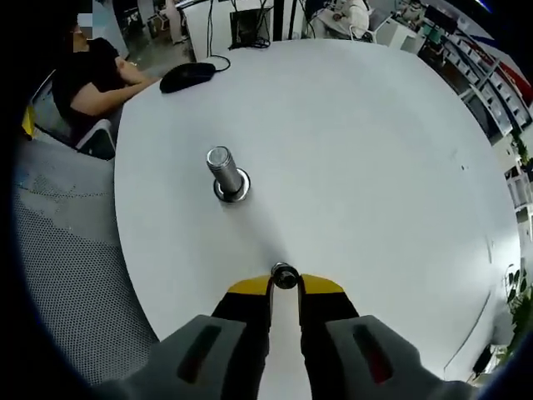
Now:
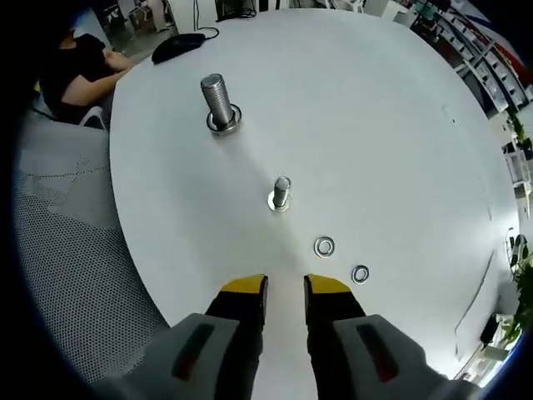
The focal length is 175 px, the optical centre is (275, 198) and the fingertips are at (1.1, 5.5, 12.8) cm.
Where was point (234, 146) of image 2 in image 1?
[241, 212]
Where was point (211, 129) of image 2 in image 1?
[218, 196]
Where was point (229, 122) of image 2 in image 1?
[237, 192]
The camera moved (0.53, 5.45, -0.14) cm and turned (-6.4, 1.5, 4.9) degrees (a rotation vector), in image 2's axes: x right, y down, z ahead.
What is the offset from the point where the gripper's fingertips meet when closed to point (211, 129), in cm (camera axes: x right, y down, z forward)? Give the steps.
Match in image 1: (218, 196)
Lens distortion: too large to triangulate
Depth ≈ 16.2 cm
Right of the camera ≈ -6.6 cm
Down from the camera ≈ -7.1 cm
Offset = (right, down, depth) − fingertips = (-6.6, -7.1, 16.2) − (1.1, 5.5, 12.8) = (-7.7, -12.6, 3.4) cm
Would closing now pinch that exact spot? no
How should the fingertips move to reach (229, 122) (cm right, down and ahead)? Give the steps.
Match in image 1: (237, 192)
Lens distortion: too large to triangulate
Depth ≈ 15.5 cm
Right of the camera ≈ -4.5 cm
Down from the camera ≈ -7.3 cm
Offset = (right, down, depth) − fingertips = (-4.5, -7.3, 15.5) − (1.1, 5.5, 12.8) = (-5.6, -12.8, 2.7) cm
Would closing now pinch that exact spot? no
